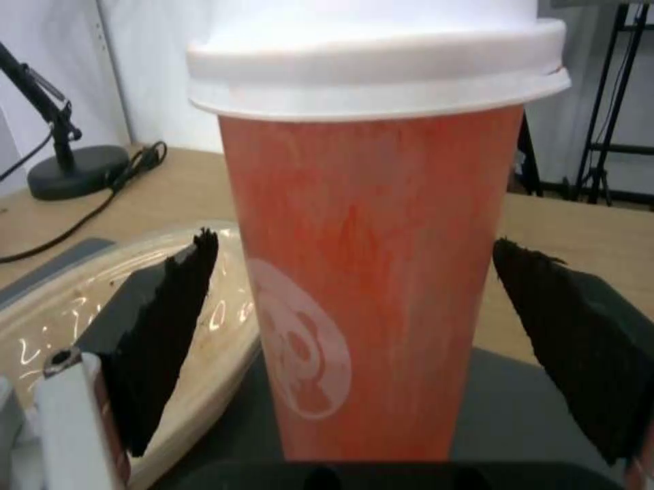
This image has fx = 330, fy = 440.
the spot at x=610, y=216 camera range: 39.3 cm.
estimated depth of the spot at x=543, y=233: 37.1 cm.
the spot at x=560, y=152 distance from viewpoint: 229.0 cm.
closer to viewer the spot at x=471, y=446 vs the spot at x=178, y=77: The spot at x=471, y=446.
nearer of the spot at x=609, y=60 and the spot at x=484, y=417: The spot at x=484, y=417.
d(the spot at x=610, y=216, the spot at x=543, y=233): 9.9 cm.
